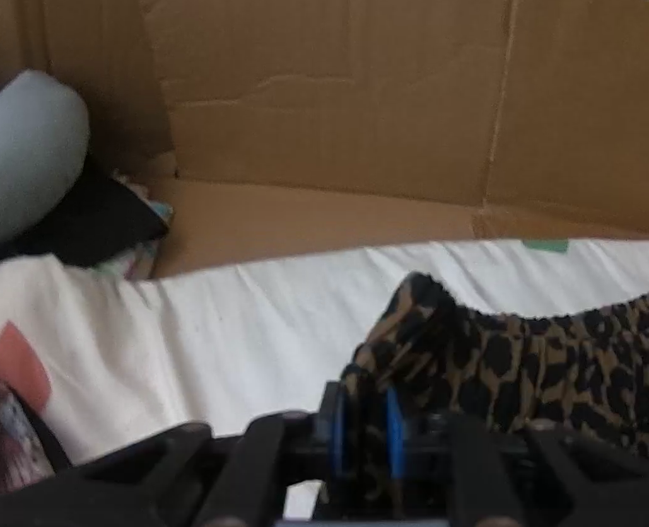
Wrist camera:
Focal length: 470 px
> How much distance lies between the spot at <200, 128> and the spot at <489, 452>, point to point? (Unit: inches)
about 13.3 in
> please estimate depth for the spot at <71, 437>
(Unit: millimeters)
about 217 mm
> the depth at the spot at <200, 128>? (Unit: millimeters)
about 354 mm
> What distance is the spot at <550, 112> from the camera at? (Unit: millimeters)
about 299 mm
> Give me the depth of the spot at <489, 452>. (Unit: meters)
about 0.078 m
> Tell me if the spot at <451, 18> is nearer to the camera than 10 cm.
no
